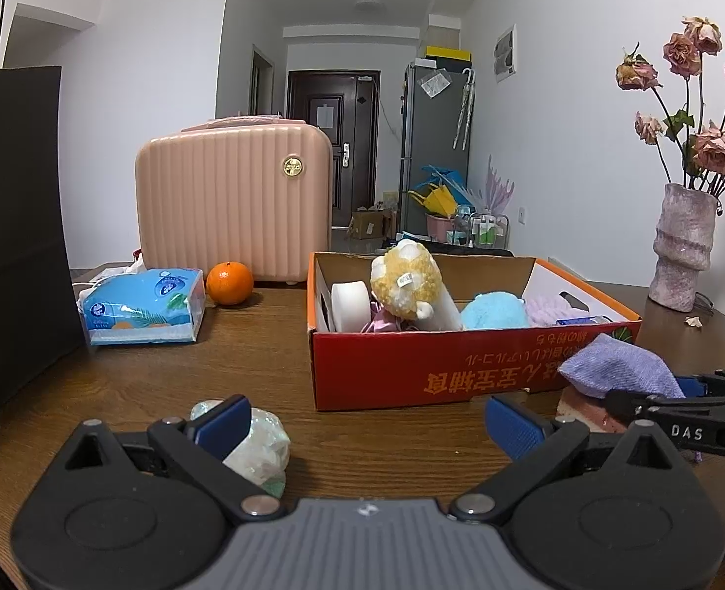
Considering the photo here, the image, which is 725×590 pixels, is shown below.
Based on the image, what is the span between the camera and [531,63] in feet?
5.068

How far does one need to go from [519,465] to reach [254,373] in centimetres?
29.3

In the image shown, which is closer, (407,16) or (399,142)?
(407,16)

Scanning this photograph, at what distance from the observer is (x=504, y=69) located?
1898 millimetres

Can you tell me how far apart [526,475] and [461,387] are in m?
0.227

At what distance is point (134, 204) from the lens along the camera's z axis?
100.31 inches

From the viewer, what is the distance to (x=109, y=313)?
0.328 metres

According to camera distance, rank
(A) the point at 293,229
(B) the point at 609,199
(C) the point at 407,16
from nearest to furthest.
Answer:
(A) the point at 293,229
(B) the point at 609,199
(C) the point at 407,16

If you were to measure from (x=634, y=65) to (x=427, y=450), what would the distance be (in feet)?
1.811

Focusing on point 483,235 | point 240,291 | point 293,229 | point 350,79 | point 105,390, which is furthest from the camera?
point 350,79

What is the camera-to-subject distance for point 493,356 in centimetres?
27.6

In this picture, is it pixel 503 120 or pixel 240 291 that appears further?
pixel 503 120

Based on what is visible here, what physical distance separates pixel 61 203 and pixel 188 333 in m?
3.516

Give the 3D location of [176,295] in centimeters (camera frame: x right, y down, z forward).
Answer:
(-19.8, -0.1, 35.6)

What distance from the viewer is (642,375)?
0.654 feet

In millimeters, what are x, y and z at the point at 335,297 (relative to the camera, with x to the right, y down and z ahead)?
(-29, 3, 385)

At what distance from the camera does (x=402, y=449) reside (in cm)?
24.3

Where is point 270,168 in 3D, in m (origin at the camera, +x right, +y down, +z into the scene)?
(-0.125, -0.173, 0.471)

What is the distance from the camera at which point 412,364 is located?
269mm

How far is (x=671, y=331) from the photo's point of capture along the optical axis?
43.7 cm

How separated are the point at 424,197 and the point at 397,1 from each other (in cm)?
226.4

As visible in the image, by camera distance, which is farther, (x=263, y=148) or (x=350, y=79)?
(x=350, y=79)

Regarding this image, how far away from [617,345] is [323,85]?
16.029 ft
